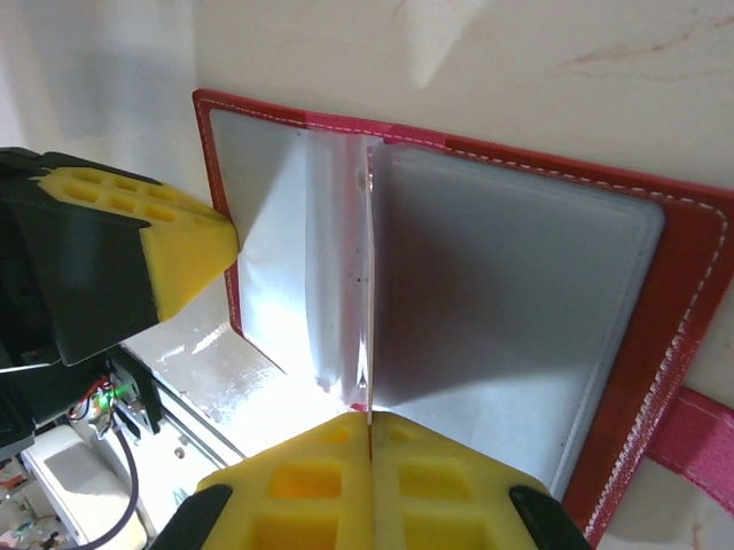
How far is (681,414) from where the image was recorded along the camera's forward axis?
0.304ft

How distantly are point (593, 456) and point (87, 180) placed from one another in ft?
0.60

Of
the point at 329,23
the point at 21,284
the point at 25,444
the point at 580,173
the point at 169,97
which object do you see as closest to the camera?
the point at 580,173

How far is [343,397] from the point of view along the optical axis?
169 mm

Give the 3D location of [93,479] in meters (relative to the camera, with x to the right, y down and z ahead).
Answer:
(-0.368, 0.278, 0.605)

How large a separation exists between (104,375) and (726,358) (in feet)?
1.39

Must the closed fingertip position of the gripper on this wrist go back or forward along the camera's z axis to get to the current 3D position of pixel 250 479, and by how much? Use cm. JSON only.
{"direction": "back", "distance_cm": 2.9}

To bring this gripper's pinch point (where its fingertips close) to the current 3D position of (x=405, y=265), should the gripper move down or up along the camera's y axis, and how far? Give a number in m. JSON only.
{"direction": "up", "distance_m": 0.036}

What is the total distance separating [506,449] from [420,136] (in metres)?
0.09

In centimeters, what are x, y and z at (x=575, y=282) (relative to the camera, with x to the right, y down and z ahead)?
(4.5, 0.2, 9.6)

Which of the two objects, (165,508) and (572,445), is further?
(165,508)

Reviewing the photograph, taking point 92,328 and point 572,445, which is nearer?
point 572,445

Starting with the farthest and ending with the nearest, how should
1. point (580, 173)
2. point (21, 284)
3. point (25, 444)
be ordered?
point (25, 444)
point (21, 284)
point (580, 173)

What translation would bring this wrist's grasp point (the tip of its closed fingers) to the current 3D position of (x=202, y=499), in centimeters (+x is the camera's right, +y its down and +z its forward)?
(-2.3, -0.4, -3.4)

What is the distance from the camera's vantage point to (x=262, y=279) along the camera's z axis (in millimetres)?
175

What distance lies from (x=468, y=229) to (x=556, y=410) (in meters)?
0.05

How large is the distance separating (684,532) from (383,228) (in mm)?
102

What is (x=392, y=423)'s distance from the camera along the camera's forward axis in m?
0.08

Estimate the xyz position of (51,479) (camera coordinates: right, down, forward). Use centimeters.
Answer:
(-41.9, 27.4, 59.6)

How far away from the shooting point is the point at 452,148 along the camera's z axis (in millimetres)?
103

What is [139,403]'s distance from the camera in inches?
13.86

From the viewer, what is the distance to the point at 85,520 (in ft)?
1.84

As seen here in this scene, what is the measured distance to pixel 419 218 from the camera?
11.5cm

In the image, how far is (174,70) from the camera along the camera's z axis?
162 millimetres

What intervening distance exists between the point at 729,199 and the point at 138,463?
0.56 meters

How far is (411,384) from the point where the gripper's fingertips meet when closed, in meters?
0.05

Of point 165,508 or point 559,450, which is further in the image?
point 165,508
